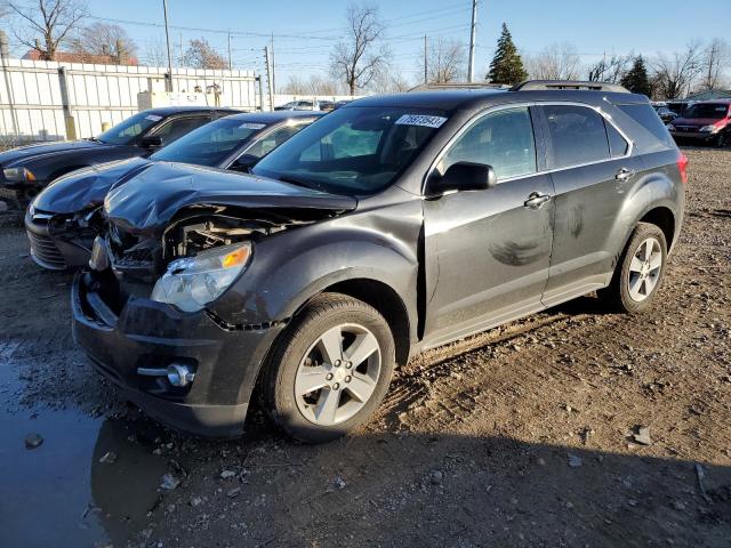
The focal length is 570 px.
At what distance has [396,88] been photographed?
2383 inches

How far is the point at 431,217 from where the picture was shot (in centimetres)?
321

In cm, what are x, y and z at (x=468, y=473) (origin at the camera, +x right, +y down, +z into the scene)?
(51, 98, 279)

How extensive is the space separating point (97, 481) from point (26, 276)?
373 centimetres

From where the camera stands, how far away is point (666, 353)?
411 centimetres

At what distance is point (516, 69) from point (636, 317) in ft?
151

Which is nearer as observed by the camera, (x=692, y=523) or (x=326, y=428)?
(x=692, y=523)

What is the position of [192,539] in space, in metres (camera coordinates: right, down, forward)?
(-0.73, 1.12, 2.39)

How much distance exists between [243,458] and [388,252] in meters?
1.31

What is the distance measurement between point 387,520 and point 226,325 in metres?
1.12

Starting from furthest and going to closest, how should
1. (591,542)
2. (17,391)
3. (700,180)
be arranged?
(700,180) > (17,391) > (591,542)

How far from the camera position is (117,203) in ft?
10.2

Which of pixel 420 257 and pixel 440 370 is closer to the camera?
pixel 420 257

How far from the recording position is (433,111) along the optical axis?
3605mm

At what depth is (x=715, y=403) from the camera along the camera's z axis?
3.43m

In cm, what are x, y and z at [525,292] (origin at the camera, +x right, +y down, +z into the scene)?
(109, 13, 384)

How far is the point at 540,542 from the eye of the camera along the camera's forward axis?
235 centimetres

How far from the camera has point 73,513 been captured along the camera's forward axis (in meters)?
2.54

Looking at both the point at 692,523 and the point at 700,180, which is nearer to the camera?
the point at 692,523

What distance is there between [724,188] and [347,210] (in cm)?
1195

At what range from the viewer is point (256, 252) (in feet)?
8.73

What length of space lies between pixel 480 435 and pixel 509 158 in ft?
5.79

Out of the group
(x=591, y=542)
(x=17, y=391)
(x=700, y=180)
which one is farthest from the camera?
(x=700, y=180)
